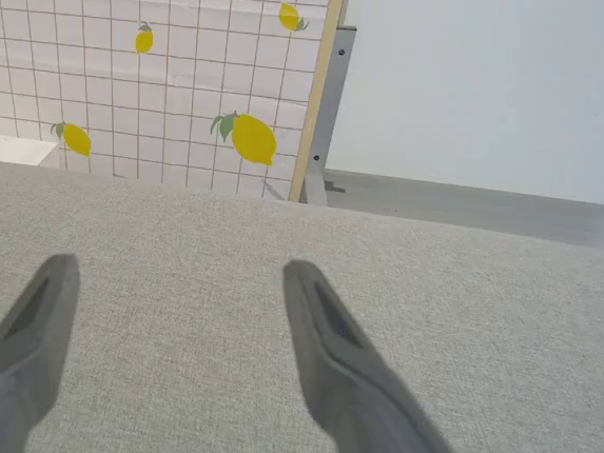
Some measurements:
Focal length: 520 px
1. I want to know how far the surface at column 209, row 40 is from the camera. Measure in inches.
33.1 in
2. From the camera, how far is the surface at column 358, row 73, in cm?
104.1 cm
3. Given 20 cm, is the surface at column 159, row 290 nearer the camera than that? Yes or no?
no
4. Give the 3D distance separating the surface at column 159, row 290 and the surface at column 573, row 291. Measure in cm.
29.1 cm
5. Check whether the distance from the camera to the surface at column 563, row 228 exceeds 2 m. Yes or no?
no
